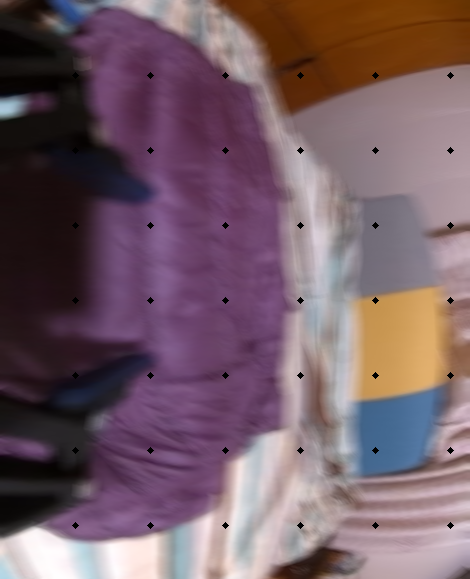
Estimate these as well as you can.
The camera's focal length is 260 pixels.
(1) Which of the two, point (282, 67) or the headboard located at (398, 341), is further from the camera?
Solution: point (282, 67)
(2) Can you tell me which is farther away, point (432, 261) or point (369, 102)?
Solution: point (369, 102)
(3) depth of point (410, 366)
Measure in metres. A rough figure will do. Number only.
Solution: 0.76
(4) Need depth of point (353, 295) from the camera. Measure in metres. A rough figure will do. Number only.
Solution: 0.86
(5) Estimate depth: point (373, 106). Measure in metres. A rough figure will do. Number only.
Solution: 1.13
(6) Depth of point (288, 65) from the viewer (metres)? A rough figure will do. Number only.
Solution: 1.06
